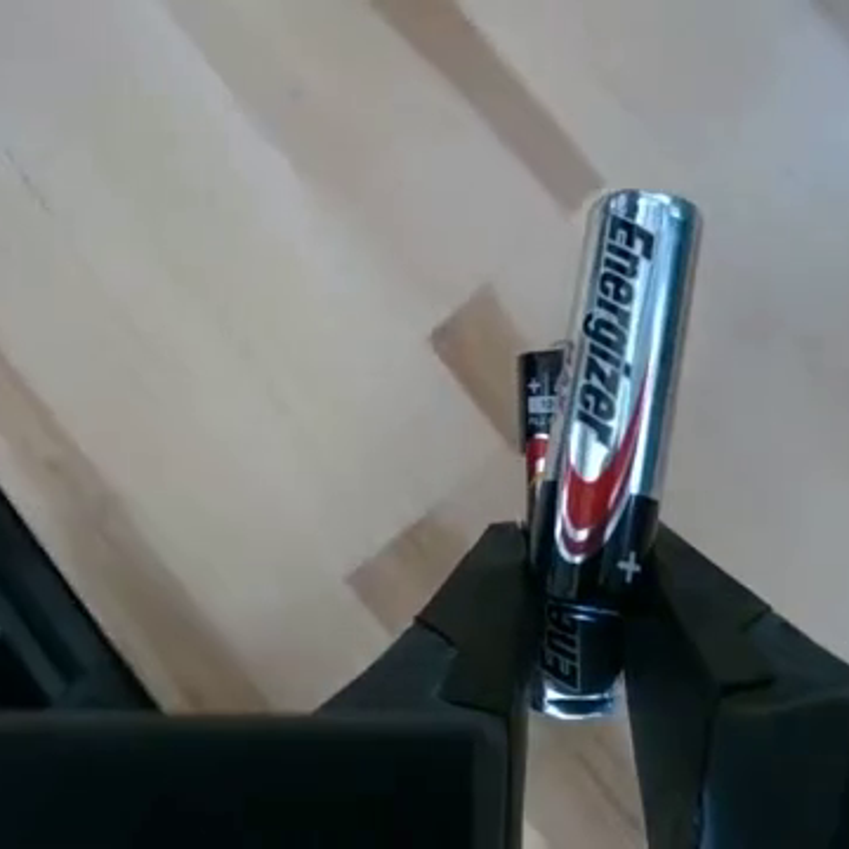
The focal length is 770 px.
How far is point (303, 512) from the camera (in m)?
0.159
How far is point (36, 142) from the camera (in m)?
0.167
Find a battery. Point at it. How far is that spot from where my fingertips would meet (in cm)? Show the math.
Where the fingertips would meet: pixel (549, 561), depth: about 10.9 cm
Battery: pixel (593, 531), depth: about 8.8 cm
Forward = object depth - fingertip depth = 8.8 - 10.9 = -2.1 cm
Right of the fingertips: about 0.3 cm
Down from the fingertips: about -0.7 cm
Straight-line distance = sqrt(forward^2 + right^2 + down^2) = sqrt((-2.1)^2 + 0.3^2 + (-0.7)^2) = 2.2 cm
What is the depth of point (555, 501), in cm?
9.0
